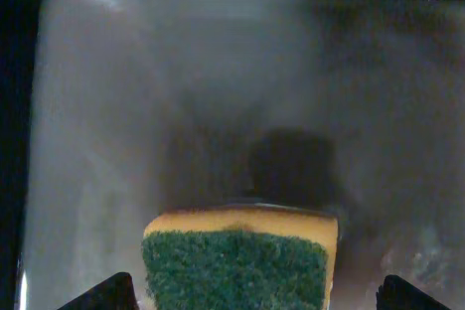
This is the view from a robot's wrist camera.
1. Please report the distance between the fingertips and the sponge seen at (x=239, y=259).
1.6 cm
